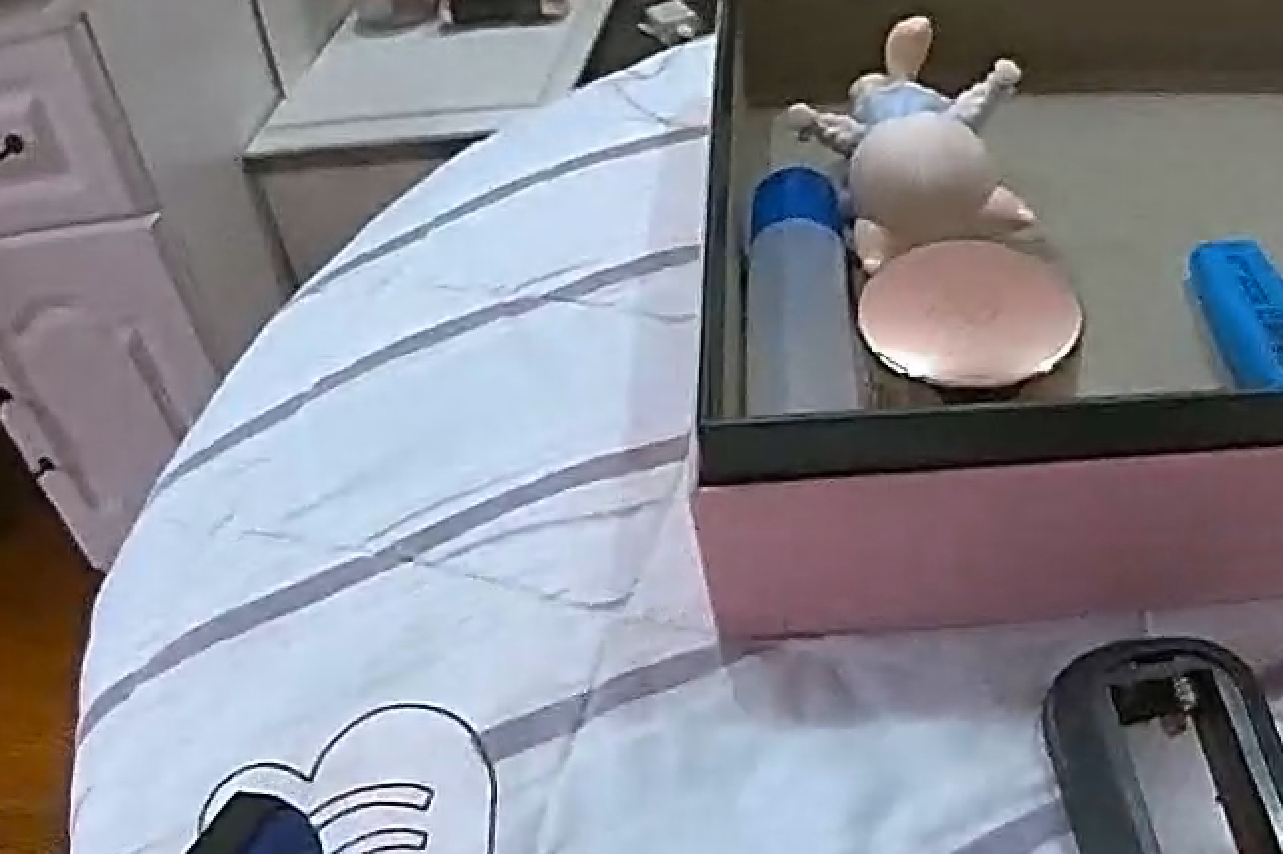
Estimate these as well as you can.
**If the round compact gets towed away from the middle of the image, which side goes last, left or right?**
Left.

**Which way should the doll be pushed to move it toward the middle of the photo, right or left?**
Left.

